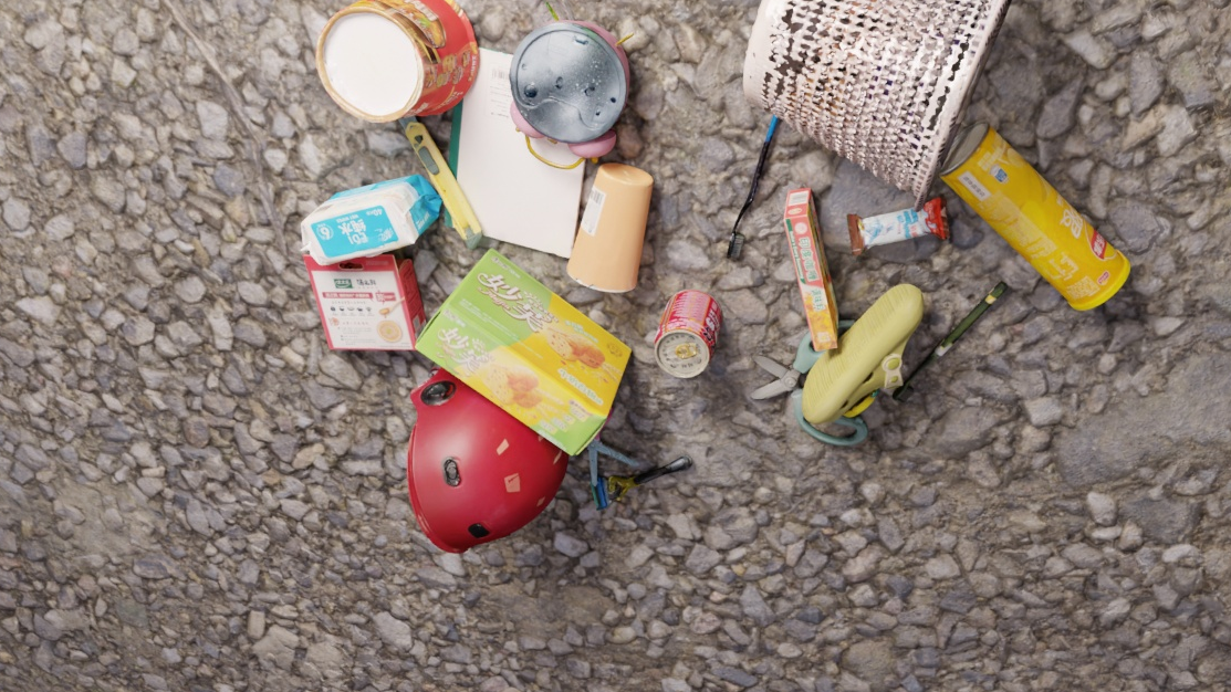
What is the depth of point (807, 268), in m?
1.056
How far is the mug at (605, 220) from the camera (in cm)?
108.3
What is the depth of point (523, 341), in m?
1.086
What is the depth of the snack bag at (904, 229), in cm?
106.0
